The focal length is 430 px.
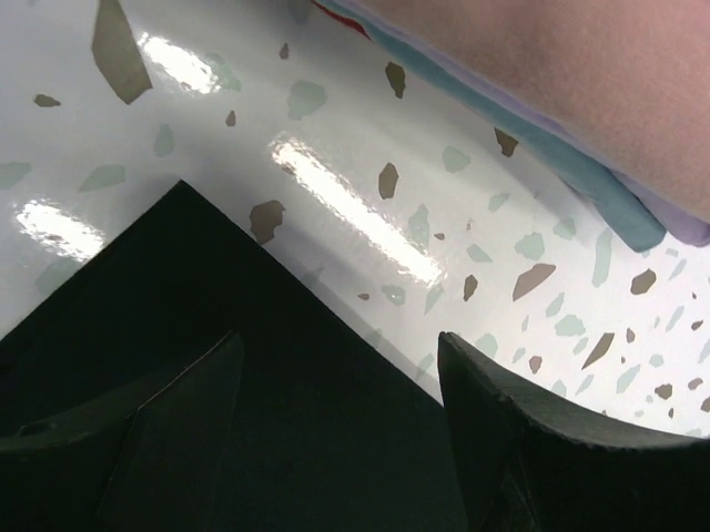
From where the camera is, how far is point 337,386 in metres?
0.19

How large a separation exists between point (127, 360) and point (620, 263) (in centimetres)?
24.0

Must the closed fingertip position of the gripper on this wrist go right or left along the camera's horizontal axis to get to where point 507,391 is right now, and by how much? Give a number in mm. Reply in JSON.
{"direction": "right", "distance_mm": 39}

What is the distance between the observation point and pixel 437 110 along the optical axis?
170mm

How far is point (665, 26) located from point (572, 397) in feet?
0.74

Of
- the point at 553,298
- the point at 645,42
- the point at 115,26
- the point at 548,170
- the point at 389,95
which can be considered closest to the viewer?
the point at 645,42

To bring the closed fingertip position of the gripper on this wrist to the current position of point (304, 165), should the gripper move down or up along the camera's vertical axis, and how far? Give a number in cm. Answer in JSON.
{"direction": "up", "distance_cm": 6.3}

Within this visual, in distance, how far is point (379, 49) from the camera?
0.16 meters

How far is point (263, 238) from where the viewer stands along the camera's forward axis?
6.37 inches

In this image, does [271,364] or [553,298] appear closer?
[271,364]

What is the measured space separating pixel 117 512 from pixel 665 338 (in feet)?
0.98

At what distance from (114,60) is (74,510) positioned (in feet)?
0.41

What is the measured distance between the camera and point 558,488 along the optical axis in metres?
0.06

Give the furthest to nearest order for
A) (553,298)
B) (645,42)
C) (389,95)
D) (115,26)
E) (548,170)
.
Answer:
1. (553,298)
2. (548,170)
3. (389,95)
4. (115,26)
5. (645,42)

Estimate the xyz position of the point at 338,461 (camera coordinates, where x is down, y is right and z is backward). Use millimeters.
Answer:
(89, -11, -200)

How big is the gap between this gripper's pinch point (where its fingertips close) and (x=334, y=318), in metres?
0.03

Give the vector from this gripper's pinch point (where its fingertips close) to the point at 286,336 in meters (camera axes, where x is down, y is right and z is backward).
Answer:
(0.002, -0.022, -0.026)

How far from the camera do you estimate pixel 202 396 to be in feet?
0.36

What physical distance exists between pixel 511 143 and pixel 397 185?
56mm

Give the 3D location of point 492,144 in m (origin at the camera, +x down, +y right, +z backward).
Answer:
(-0.053, 0.055, -0.183)

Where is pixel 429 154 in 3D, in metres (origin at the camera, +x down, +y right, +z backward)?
(-0.047, 0.027, -0.175)

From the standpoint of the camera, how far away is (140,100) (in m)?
0.14

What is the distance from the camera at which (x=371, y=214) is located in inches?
6.84

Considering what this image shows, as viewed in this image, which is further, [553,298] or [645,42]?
[553,298]

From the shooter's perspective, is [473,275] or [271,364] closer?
[271,364]

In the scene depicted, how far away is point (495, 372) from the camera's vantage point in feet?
0.34

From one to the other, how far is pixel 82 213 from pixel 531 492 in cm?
14.8
